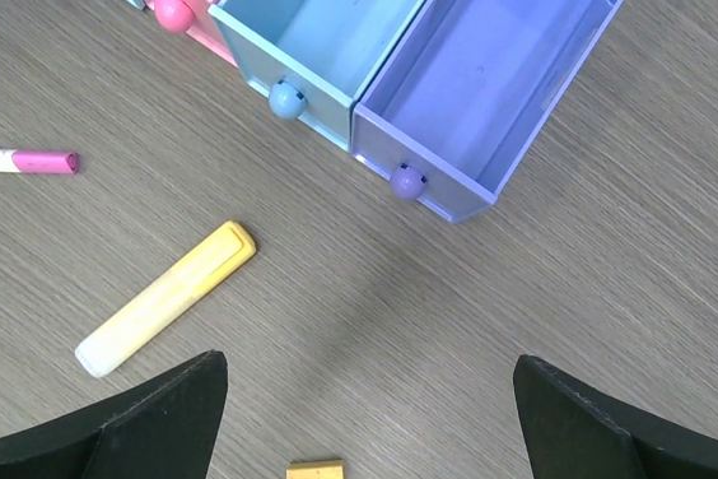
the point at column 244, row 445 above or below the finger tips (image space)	below
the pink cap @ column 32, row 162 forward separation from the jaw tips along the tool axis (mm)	157
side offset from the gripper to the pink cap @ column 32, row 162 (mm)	193 left
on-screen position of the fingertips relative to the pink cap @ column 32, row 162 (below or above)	below
